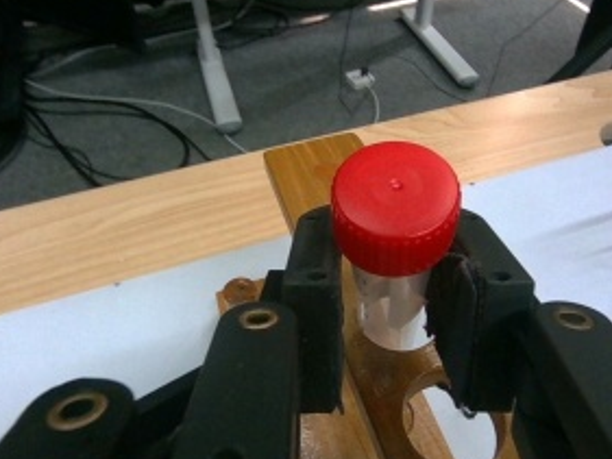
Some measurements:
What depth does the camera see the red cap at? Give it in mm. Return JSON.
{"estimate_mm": 73}
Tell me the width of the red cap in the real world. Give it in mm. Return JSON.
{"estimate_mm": 19}
